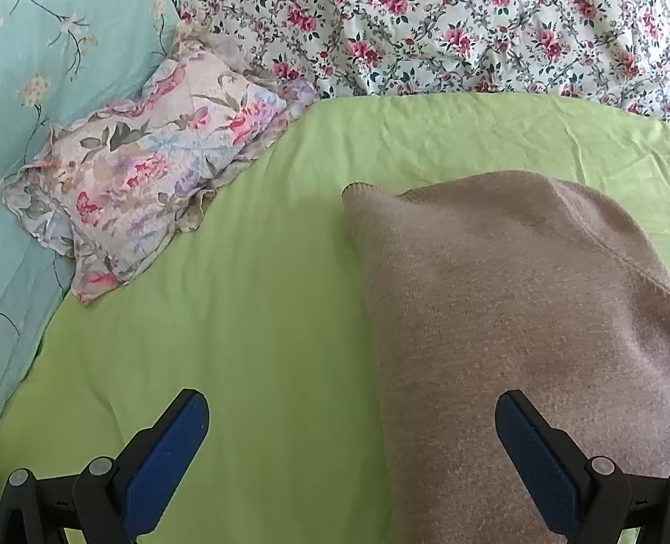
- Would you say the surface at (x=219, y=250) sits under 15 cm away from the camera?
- no
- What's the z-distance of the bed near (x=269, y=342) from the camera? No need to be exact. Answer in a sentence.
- The bed near (x=269, y=342) lies at roughly 27 cm from the camera.
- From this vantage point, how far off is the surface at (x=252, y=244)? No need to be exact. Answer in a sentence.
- The surface at (x=252, y=244) appears at a camera distance of 36 cm.
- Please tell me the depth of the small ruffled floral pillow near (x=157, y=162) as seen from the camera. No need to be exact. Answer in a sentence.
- By my estimate, the small ruffled floral pillow near (x=157, y=162) is 38 cm from the camera.
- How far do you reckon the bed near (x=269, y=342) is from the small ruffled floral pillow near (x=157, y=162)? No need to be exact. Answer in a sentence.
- The real-world distance between the bed near (x=269, y=342) and the small ruffled floral pillow near (x=157, y=162) is approximately 28 cm.
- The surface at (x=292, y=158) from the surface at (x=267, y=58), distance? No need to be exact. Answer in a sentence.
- Taking depth into account, the surface at (x=292, y=158) and the surface at (x=267, y=58) are 23 cm apart.
